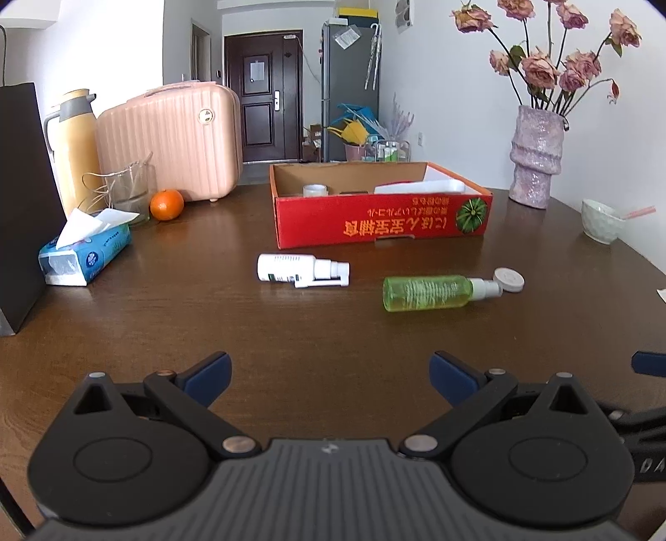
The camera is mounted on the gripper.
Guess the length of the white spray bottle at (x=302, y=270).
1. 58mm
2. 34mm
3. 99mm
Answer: 3.
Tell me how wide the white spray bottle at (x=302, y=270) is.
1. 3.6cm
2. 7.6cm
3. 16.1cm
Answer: 1.
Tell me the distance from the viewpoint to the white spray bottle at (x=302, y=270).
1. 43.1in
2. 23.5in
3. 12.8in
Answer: 3.
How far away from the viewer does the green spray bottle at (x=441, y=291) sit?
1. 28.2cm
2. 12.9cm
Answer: 1.
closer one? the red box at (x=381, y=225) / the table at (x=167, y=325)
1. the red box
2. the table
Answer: 2.
